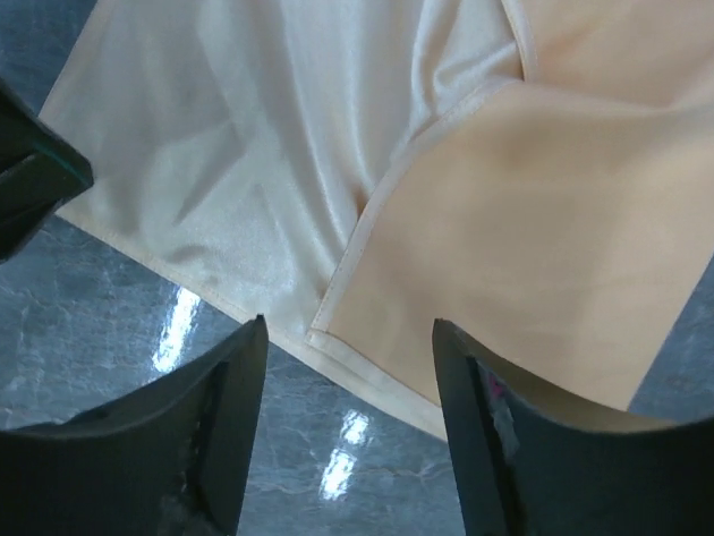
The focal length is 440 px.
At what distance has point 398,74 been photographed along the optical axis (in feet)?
0.69

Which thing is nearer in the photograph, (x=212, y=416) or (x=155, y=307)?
(x=212, y=416)

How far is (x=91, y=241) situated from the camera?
8.34 inches

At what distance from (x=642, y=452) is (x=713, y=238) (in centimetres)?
23.1

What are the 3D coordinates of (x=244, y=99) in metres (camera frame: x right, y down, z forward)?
(-0.053, -0.080, 0.208)

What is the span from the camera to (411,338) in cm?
22.0

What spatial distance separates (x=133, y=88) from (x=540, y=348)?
23.4cm

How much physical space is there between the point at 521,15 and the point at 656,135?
8.8cm

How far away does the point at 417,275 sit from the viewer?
0.22 meters

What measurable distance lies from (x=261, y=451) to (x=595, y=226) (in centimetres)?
20.1

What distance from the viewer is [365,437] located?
224 millimetres

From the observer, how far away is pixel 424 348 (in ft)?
0.72

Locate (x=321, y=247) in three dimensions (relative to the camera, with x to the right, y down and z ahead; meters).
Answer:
(-0.017, -0.010, 0.215)

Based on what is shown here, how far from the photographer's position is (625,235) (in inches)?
8.59

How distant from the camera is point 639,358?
223mm

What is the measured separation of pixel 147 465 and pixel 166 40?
8.06 inches

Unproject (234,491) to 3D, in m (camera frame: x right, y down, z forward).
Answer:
(-0.030, 0.054, 0.107)

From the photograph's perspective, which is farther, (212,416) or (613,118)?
(613,118)

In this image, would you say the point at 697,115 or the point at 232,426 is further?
the point at 697,115

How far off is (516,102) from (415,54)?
5.3cm

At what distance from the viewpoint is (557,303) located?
0.722 ft
